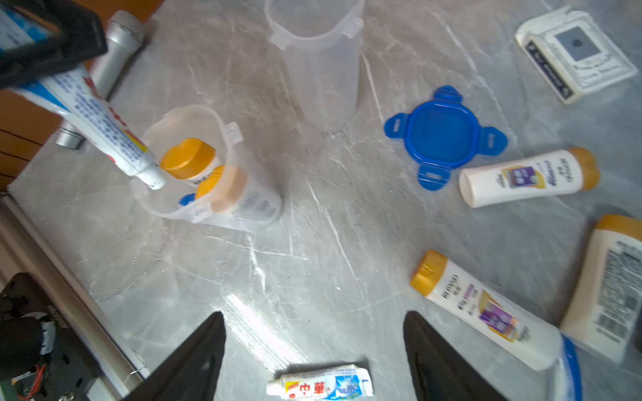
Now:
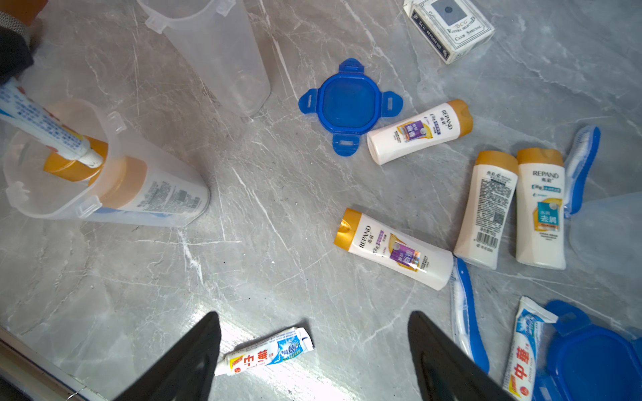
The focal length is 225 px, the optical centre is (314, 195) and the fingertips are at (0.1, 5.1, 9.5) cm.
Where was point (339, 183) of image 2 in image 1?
[420, 219]
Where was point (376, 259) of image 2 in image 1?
[459, 314]
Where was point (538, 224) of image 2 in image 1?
out of view
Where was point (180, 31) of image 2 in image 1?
[300, 49]
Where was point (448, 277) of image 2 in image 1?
[553, 359]
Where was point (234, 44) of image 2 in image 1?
[341, 65]
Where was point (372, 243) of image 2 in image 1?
[459, 296]
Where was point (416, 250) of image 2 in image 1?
[513, 317]
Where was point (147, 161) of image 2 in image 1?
[248, 172]
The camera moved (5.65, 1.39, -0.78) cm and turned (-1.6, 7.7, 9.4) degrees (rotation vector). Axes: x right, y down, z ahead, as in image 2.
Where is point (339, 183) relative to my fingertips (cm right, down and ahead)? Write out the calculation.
Match in image 1: (420, 219)
Lens distortion: small
Corrected for the turn = (420, 219) rotated by (1.6, -7.7, -9.4) degrees = (387, 197)
Shift in x = 387 − 339 = 48 px
Pixels from centre = 387 − 314 = 73 px
Depth = (focal length × move right − pixels from centre × move ahead) ÷ shift = (225 × 5.65 − 73 × (-0.78)) ÷ 48 = (1271.25 − (-56.94)) ÷ 48 = 1328.19 ÷ 48 = 27.7 cm
Right of the camera ≈ 3.1 cm
Down from the camera ≈ -1.3 cm
Offset = (right, down, depth) − fingertips = (3.1, -1.3, 27.7) − (0.1, 5.1, 9.5) = (3.0, -6.4, 18.2) cm
Between the fingers? no
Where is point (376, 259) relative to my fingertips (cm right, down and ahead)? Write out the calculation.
Match in image 1: (459, 314)
Lens distortion: small
Corrected for the turn = (459, 314) rotated by (1.6, -7.7, -9.4) degrees = (433, 277)
Shift in x = 433 − 376 = 57 px
Pixels from centre = 433 − 314 = 119 px
Depth = (focal length × move right − pixels from centre × move ahead) ÷ shift = (225 × 5.65 − 119 × (-0.78)) ÷ 57 = (1271.25 − (-92.82)) ÷ 57 = 1364.07 ÷ 57 = 23.9 cm
Right of the camera ≈ 6.6 cm
Down from the camera ≈ 6.3 cm
Offset = (right, down, depth) − fingertips = (6.6, 6.3, 23.9) − (0.1, 5.1, 9.5) = (6.5, 1.2, 14.4) cm
Between the fingers? no
